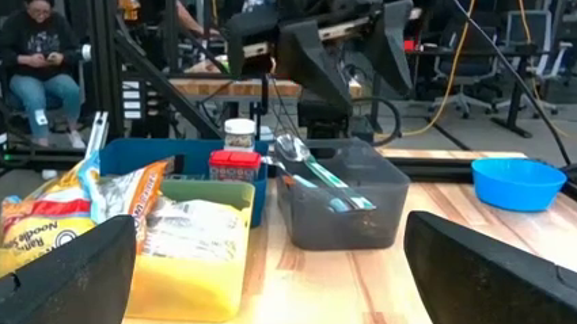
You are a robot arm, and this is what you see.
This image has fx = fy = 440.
Q: Coming at the packets at (x=67, y=214) from the side nearest the gripper: is that from the left or right in the image?
A: right
Q: Would someone who claims the packets at (x=67, y=214) lies right of the image centre be mistaken?
A: yes
